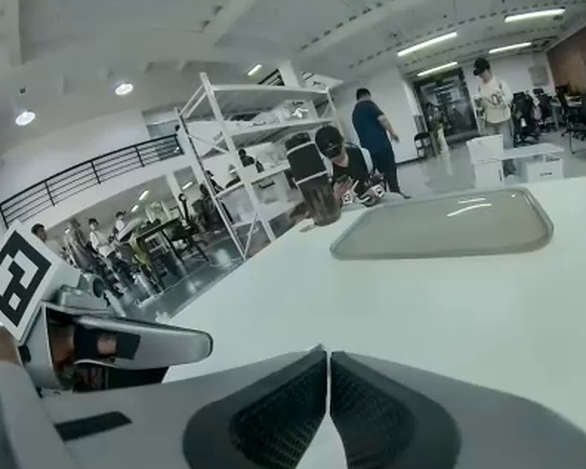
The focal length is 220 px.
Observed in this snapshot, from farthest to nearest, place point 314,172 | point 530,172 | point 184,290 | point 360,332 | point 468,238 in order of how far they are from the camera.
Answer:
point 184,290, point 530,172, point 314,172, point 468,238, point 360,332

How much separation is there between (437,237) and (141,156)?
8.925m

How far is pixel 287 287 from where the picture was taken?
38.1cm

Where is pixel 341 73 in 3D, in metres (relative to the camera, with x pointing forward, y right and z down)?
(4.398, 0.970, -3.688)

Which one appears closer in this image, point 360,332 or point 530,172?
point 360,332

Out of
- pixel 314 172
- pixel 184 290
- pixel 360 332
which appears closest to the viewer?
pixel 360 332

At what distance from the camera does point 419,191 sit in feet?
9.575

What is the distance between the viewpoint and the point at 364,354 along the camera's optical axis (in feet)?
0.613

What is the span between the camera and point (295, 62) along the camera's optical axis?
10.841ft

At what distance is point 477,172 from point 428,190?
1027 mm

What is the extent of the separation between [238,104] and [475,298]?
2724 mm

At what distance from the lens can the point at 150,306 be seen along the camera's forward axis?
242.7 cm

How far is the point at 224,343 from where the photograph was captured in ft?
0.995

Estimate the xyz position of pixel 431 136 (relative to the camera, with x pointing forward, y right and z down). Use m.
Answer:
(4.764, 3.432, -2.550)

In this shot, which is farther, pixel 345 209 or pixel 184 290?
pixel 184 290

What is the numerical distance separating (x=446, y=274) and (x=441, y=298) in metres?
0.044

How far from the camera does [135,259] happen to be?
2609 mm

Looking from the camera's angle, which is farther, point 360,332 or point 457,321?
point 360,332

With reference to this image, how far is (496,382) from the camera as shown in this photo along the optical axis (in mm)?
100

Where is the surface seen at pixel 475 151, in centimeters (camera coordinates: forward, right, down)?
(174.6, 182.1, -87.7)

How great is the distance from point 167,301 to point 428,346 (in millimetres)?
2733

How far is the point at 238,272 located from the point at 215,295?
3.45 inches

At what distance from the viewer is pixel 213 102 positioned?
5.643 feet
